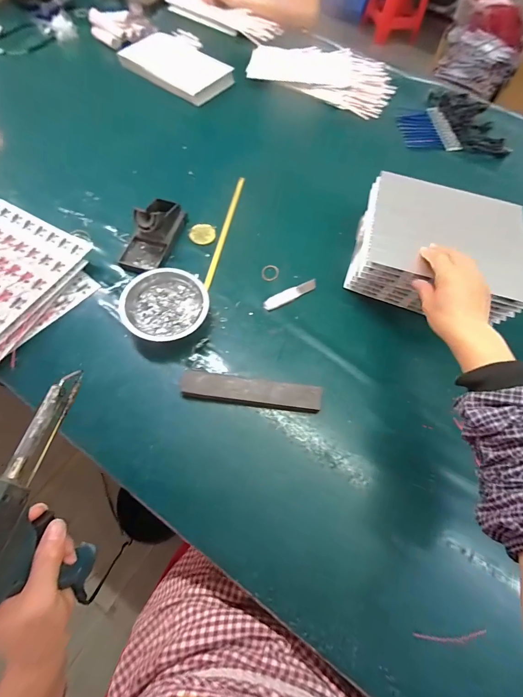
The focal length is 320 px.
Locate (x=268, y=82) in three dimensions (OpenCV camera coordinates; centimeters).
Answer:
(1.9, -68.0, 79.5)

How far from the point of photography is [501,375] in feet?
1.12

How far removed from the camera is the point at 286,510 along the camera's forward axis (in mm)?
420

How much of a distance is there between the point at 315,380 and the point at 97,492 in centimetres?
93.7

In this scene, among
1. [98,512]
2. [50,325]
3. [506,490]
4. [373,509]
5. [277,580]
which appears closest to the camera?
[506,490]

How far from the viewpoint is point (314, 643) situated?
14.19 inches

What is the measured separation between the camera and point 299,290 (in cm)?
55.6

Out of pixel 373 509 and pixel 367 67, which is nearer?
pixel 373 509

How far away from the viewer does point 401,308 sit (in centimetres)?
55.5

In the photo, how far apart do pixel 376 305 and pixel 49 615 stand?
0.56 metres

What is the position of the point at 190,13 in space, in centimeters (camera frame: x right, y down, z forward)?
(-21.6, -102.2, 94.0)

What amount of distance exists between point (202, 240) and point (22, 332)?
0.33 meters

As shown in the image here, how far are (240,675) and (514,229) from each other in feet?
2.31

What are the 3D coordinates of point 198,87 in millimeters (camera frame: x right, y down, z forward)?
(-154, -641, 762)

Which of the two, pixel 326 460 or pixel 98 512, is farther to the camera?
pixel 98 512

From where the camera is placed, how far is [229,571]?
0.38m

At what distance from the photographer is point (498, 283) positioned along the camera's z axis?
48.9cm

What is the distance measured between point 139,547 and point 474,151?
4.653ft

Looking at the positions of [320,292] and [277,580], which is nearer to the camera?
[277,580]

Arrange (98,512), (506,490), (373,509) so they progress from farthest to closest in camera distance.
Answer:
(98,512)
(373,509)
(506,490)

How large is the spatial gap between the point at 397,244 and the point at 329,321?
164 mm

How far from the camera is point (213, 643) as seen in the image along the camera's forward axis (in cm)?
40.1

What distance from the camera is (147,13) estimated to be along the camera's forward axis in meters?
0.96
